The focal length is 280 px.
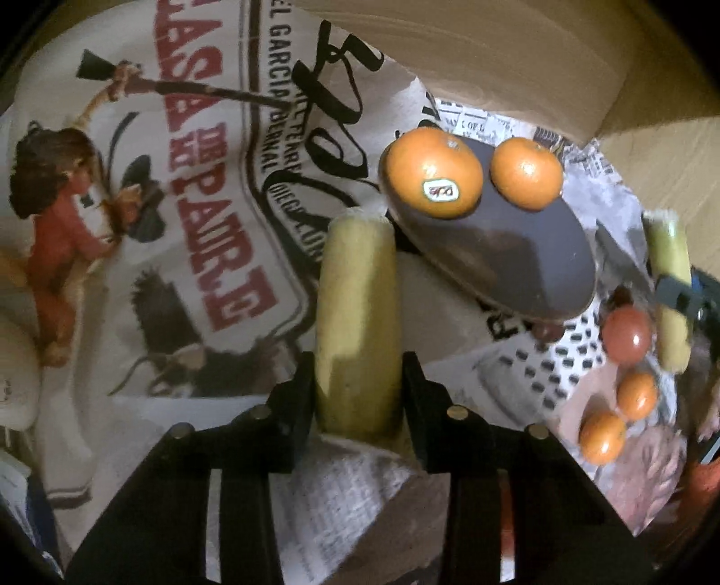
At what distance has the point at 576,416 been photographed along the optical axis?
121mm

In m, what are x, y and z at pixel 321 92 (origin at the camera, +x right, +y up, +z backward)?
(-0.027, 0.134, -0.151)

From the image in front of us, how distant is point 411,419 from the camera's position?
87mm

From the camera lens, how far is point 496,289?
0.149m

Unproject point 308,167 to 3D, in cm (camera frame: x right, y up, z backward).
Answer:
(-4.0, 9.3, -19.3)

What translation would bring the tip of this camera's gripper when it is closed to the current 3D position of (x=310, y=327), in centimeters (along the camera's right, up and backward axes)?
(-2.5, 1.6, -0.4)

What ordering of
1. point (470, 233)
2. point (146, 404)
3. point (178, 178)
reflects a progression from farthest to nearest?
point (470, 233) > point (178, 178) > point (146, 404)

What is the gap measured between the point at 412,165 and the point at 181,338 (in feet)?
0.503

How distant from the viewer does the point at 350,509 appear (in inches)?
3.50

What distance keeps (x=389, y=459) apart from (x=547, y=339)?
12.1 cm

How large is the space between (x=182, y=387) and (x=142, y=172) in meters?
0.131

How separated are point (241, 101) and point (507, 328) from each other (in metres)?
0.210

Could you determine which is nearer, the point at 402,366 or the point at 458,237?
the point at 402,366

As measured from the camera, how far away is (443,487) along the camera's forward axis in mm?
99

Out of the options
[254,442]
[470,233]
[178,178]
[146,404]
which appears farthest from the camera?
[470,233]

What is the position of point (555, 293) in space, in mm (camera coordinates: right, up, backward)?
(136, -3, -158)

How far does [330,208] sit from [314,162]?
0.174 ft

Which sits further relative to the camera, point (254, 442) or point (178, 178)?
point (178, 178)

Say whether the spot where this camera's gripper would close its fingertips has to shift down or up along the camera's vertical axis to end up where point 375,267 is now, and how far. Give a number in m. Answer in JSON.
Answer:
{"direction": "up", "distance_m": 0.044}

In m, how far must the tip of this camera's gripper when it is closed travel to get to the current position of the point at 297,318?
0.038

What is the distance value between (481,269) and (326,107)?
0.155 m

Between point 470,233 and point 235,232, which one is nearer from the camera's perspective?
point 235,232

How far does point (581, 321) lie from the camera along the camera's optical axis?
0.157 metres

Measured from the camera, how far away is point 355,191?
0.186m

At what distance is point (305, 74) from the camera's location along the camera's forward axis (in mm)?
130

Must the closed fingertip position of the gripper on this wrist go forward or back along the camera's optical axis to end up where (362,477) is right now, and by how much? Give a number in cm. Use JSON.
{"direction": "back", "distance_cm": 3.2}

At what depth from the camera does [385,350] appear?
4.03 inches
